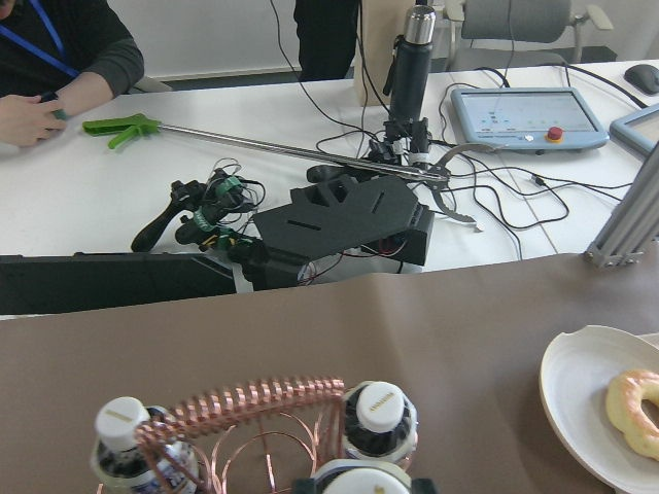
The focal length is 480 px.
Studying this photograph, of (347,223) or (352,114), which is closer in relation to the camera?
(347,223)

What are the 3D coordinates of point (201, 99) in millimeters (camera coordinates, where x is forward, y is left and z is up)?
(1135, 305, 357)

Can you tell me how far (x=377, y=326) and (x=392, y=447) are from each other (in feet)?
0.874

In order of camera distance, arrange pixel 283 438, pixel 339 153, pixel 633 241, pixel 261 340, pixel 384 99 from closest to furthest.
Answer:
pixel 283 438 → pixel 261 340 → pixel 633 241 → pixel 339 153 → pixel 384 99

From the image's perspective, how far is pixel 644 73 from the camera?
1221mm

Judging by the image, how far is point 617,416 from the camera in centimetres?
51.3

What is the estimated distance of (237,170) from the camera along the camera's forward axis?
965mm

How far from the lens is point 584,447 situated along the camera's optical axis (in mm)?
498

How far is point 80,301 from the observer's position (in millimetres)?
668

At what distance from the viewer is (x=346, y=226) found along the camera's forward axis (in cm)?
69.5

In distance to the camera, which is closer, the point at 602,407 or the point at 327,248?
the point at 602,407

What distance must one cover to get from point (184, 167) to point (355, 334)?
559 millimetres

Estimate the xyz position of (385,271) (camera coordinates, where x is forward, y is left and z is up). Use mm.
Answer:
(785, -91, -35)

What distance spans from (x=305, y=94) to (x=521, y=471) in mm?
933

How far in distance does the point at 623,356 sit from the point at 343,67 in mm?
1125

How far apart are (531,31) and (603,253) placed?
159.1 cm

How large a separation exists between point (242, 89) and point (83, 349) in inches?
30.93

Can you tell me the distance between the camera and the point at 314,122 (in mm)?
1084

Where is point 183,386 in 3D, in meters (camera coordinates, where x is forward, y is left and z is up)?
(0.554, 0.169, -0.158)

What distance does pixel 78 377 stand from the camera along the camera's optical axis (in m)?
0.557

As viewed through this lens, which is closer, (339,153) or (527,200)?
(527,200)

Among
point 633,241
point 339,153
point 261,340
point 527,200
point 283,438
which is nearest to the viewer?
point 283,438

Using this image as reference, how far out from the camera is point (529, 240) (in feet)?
2.826
